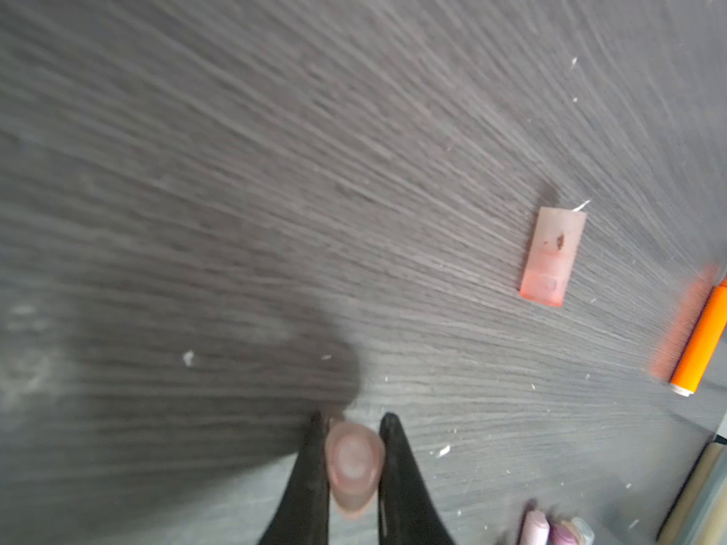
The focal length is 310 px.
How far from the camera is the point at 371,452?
7.7 cm

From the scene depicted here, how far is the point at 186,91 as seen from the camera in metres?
0.058

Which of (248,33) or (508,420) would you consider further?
(508,420)

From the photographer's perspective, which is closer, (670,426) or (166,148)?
(166,148)

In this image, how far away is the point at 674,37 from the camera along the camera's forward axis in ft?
0.473

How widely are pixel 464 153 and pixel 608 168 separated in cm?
9.4

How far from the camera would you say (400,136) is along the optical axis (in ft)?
0.277

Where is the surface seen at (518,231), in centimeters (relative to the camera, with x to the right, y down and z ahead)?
(6.1, -1.5, 12.2)

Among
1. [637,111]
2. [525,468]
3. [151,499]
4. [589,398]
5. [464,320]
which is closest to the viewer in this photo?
[151,499]

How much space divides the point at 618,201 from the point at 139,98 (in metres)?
0.199

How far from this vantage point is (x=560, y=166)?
12.5 cm

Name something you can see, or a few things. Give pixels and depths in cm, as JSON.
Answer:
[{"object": "translucent pinkish pen cap", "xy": [352, 464], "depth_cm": 7.4}]

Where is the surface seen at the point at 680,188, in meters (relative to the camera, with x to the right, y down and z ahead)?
(0.196, -0.049, 0.194)

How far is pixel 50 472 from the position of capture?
64 mm

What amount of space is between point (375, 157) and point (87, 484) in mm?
101

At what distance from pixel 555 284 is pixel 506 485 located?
4.80 inches

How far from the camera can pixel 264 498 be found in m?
0.096

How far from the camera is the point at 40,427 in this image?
61 mm
